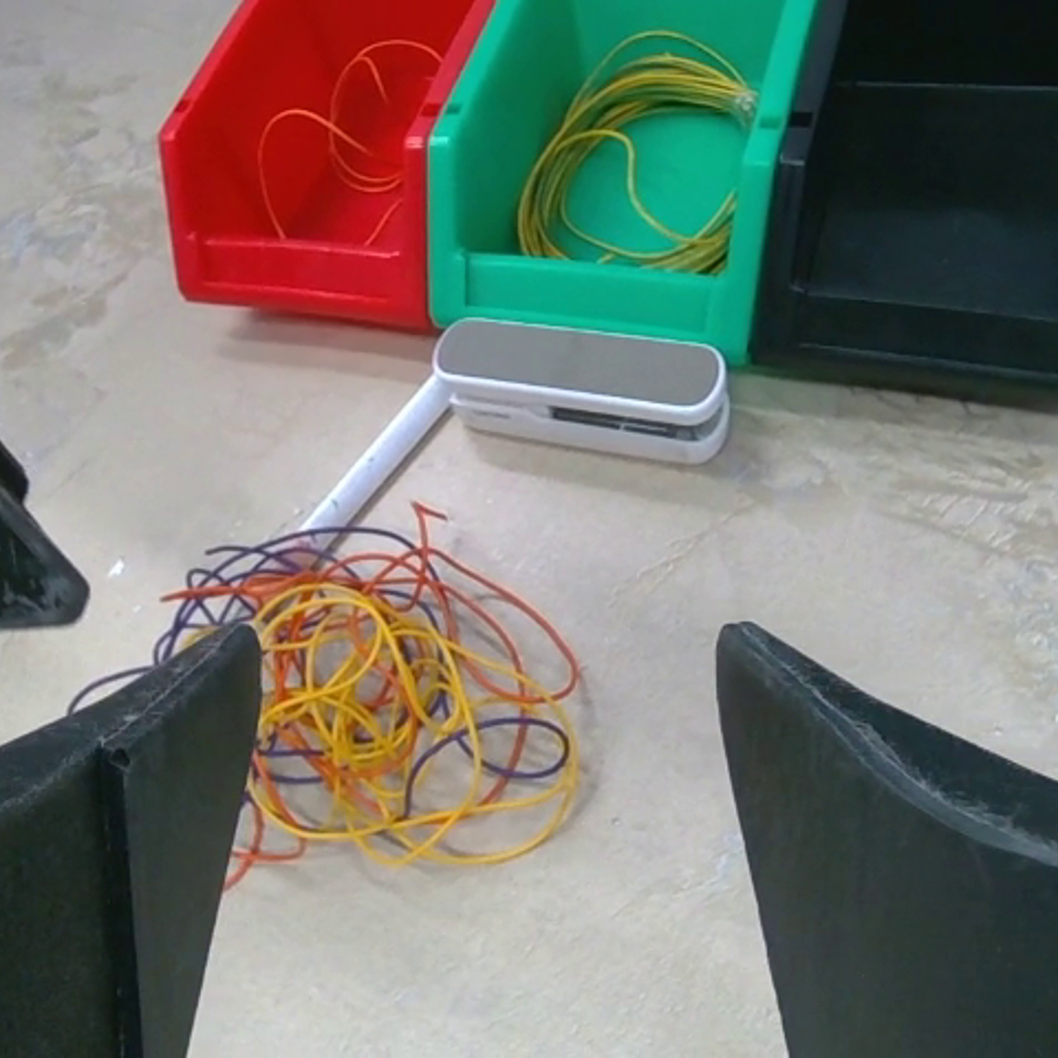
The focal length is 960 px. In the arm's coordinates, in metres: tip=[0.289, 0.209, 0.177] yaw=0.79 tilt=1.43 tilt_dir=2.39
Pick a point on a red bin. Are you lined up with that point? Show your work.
Red bin: pixel (300, 122)
Going straight down, the gripper lands at: (627, 865)
Error right in the picture ≈ -0.121 m
Error up in the picture ≈ 0.329 m
Picture right, in the arm's axes = (cos(yaw), sin(yaw)) = (cos(0.79), sin(0.79)) = (0.704, 0.710)
Picture up, in the arm's axes = (-sin(yaw), cos(yaw)) = (-0.710, 0.704)
Move = error right · picture right + error up · picture up = -0.121 · (0.704, 0.710) + 0.329 · (-0.710, 0.704) = (-0.319, 0.146) m
Target = tip + move = (0.289, 0.209) + (-0.319, 0.146) = (-0.030, 0.355) m
Length of the move = √((-0.319)² + 0.146²) = 0.351 m
Lined up (within 0.02 m)? 0.351 ≥ 0.02, so no
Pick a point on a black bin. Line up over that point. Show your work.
Black bin: pixel (995, 199)
Going straight down, the gripper lands at: (627, 865)
Error right in the picture ≈ 0.162 m
Error up in the picture ≈ 0.238 m
Picture right, in the arm's axes = (cos(yaw), sin(yaw)) = (cos(0.79), sin(0.79)) = (0.704, 0.710)
Picture up, in the arm's axes = (-sin(yaw), cos(yaw)) = (-0.710, 0.704)
Move = error right · picture right + error up · picture up = 0.162 · (0.704, 0.710) + 0.238 · (-0.710, 0.704) = (-0.055, 0.283) m
Target = tip + move = (0.289, 0.209) + (-0.055, 0.283) = (0.234, 0.492) m
Length of the move = √((-0.055)² + 0.283²) = 0.288 m
Already lined up (within 0.02 m)? 0.288 ≥ 0.02, so no
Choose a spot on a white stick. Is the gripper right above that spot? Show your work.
White stick: pixel (338, 508)
Going straight down, the gripper lands at: (627, 865)
Error right in the picture ≈ -0.097 m
Error up in the picture ≈ 0.133 m
Picture right, in the arm's axes = (cos(yaw), sin(yaw)) = (cos(0.79), sin(0.79)) = (0.704, 0.710)
Picture up, in the arm's axes = (-sin(yaw), cos(yaw)) = (-0.710, 0.704)
Move = error right · picture right + error up · picture up = -0.097 · (0.704, 0.710) + 0.133 · (-0.710, 0.704) = (-0.163, 0.025) m
Target = tip + move = (0.289, 0.209) + (-0.163, 0.025) = (0.126, 0.234) m
Length of the move = √((-0.163)² + 0.025²) = 0.165 m
Lined up (within 0.02 m)? 0.165 ≥ 0.02, so no
